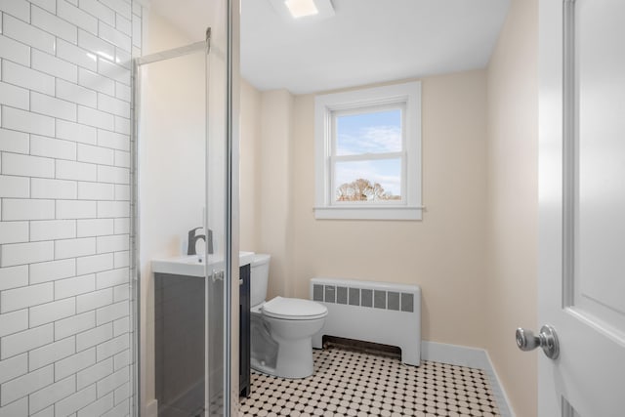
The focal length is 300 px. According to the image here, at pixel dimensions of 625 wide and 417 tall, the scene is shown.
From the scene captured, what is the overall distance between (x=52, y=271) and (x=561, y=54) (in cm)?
126

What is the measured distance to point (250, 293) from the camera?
212 cm

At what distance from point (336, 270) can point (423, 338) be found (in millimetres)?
866

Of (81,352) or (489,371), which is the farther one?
(489,371)

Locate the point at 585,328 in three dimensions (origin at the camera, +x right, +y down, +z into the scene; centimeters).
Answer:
(46, 20, 52)

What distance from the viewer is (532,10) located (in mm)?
1237

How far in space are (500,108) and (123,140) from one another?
6.41 feet

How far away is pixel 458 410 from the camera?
173 cm

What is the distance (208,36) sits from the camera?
0.97m

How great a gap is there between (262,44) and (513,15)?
1420 millimetres

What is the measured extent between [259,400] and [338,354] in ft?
2.64

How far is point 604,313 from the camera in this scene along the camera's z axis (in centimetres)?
48

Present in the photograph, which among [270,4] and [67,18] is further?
[270,4]

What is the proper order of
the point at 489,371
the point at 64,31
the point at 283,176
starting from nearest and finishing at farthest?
the point at 64,31 < the point at 489,371 < the point at 283,176

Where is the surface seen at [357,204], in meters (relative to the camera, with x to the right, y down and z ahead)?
(0.40, -0.03, 2.65)

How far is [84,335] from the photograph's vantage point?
0.87 meters

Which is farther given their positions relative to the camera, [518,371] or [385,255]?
[385,255]

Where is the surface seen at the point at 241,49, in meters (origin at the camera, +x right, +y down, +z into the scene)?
(-0.47, -1.06, 2.03)

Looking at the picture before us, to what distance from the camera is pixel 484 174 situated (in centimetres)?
225

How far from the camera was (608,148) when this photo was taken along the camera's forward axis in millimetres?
462

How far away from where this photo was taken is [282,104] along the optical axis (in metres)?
2.69

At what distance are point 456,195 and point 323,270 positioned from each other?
1246 millimetres

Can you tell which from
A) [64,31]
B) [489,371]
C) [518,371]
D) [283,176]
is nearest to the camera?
[64,31]
